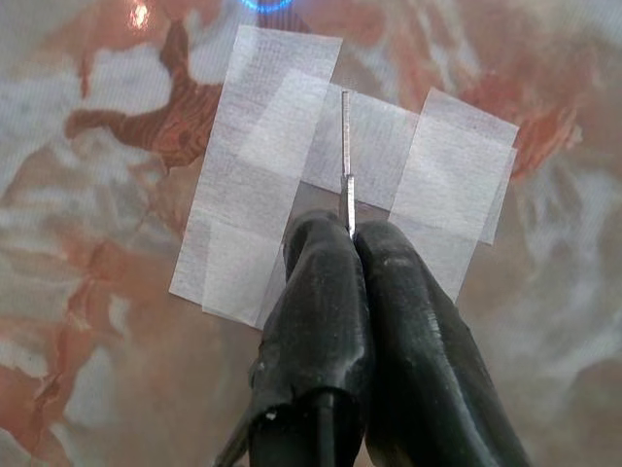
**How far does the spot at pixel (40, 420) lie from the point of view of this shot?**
~15.1 cm

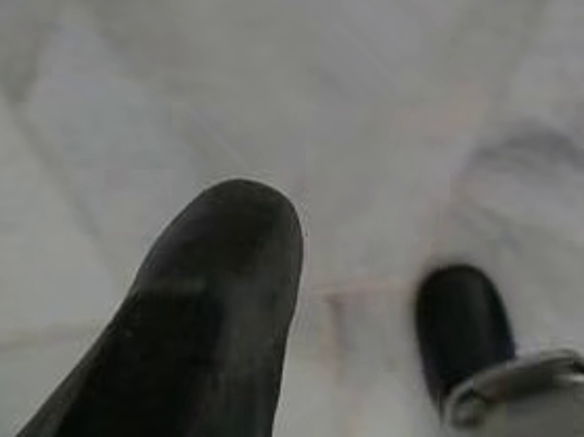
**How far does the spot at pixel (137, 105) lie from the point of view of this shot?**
~66.3 cm

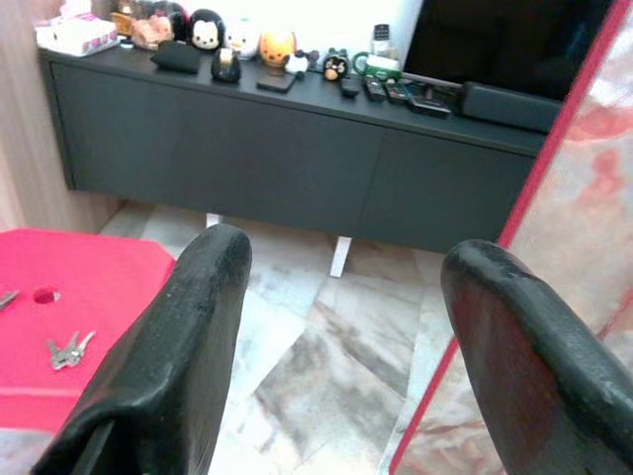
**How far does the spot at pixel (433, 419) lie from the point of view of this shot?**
~49.5 cm

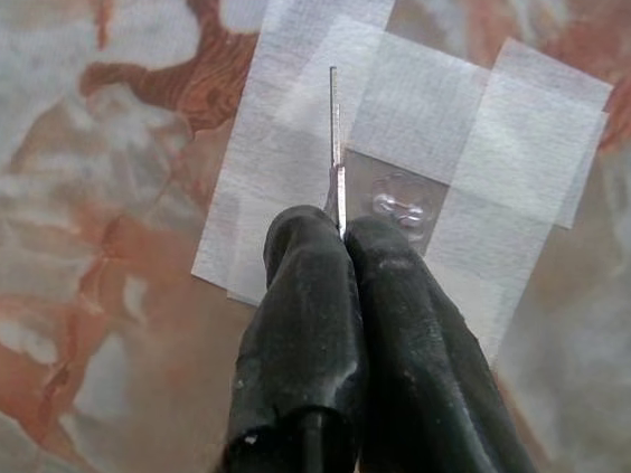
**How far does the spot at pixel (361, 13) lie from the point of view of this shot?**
~13.0 cm

